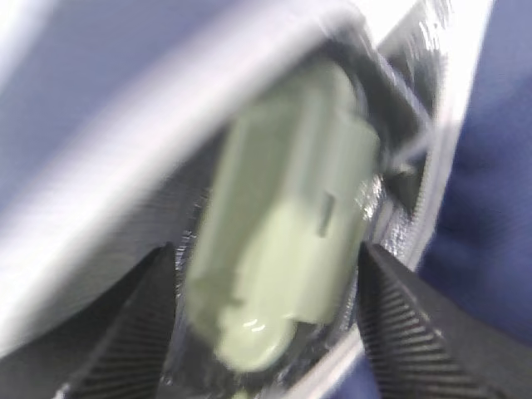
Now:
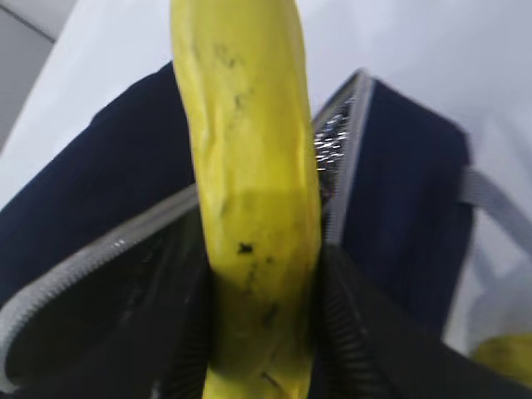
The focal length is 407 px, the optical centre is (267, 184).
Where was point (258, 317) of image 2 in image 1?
moved
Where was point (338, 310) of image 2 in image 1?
on the gripper
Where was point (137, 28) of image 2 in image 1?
out of view
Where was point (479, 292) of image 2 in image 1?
out of view
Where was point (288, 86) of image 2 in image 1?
out of view
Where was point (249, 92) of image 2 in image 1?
out of view
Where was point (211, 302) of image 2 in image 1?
on the gripper
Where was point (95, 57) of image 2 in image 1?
out of view
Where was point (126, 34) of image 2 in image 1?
out of view
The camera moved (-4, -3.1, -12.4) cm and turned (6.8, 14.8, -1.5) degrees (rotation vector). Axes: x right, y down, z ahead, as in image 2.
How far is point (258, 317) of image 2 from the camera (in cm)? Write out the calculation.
Same point in image 1: it moved, so can't triangulate
Depth by eye ≈ 10.0 cm
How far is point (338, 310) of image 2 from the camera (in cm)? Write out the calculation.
Same point in image 1: it moves with the camera, so can't triangulate
Depth by eye ≈ 8.8 cm
